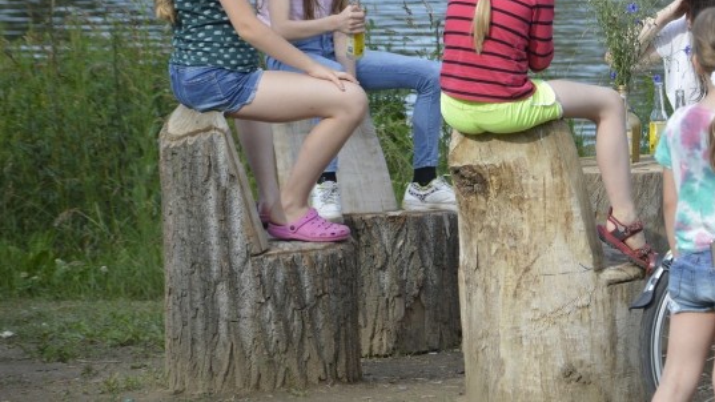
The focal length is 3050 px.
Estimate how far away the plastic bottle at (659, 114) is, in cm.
1131.4
